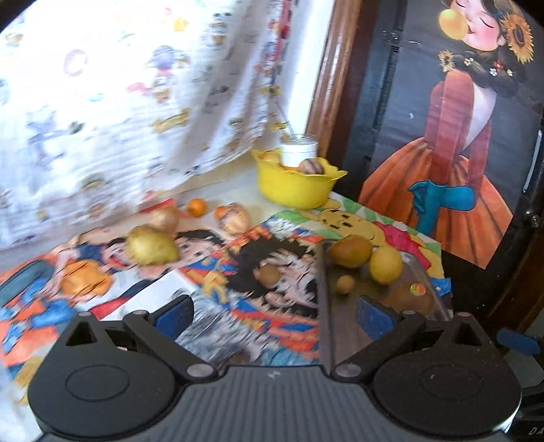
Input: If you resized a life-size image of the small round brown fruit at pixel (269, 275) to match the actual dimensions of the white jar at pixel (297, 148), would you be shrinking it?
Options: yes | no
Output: no
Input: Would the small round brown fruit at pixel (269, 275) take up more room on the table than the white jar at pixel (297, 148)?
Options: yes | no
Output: no
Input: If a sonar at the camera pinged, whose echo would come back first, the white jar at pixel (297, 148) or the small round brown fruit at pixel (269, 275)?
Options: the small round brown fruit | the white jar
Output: the small round brown fruit
